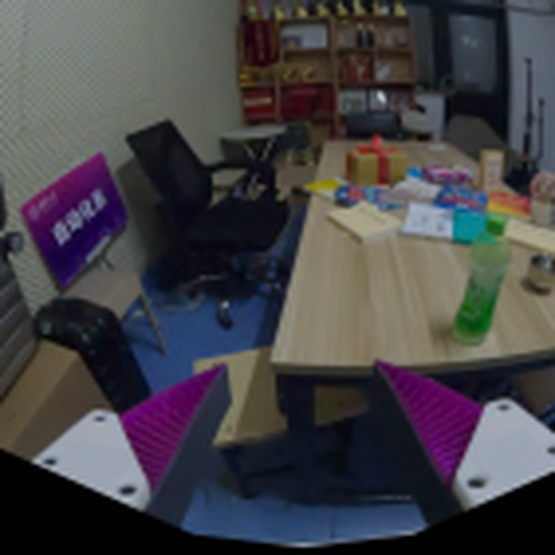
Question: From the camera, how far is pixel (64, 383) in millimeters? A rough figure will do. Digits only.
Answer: 786

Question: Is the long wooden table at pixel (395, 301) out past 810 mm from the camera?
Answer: No.

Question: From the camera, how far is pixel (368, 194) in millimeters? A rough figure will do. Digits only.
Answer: 1070

